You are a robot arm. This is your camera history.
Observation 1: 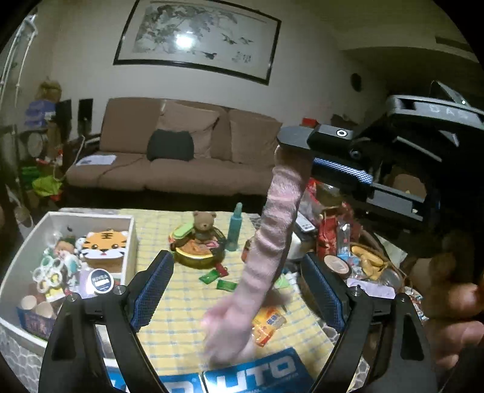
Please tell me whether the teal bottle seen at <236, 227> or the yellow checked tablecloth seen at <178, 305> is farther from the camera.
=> the teal bottle
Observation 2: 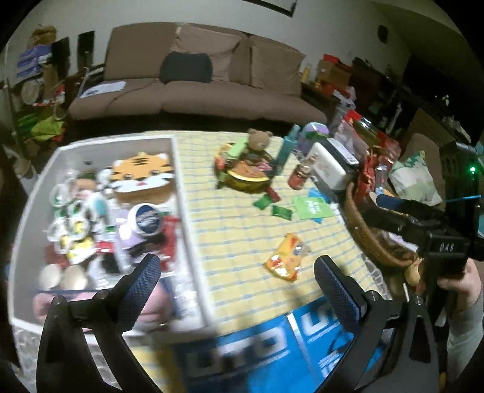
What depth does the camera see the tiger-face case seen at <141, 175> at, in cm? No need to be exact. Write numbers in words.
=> thirty-five centimetres
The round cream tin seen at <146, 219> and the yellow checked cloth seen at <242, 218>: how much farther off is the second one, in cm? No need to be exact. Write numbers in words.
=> thirteen centimetres
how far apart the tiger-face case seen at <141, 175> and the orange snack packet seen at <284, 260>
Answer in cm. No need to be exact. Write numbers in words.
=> thirty-three centimetres
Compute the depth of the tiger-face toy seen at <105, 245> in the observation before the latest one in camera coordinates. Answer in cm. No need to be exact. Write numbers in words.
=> thirty-eight centimetres
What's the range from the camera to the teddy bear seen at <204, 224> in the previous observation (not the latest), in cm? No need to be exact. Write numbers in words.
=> forty-eight centimetres
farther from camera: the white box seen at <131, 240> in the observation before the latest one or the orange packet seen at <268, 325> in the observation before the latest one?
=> the white box
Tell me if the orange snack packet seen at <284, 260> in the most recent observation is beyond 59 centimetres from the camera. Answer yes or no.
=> no
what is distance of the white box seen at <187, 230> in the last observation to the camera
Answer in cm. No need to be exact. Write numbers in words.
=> twenty-five centimetres
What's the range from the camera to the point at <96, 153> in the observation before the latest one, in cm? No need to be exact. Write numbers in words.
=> one hundred twenty-two centimetres
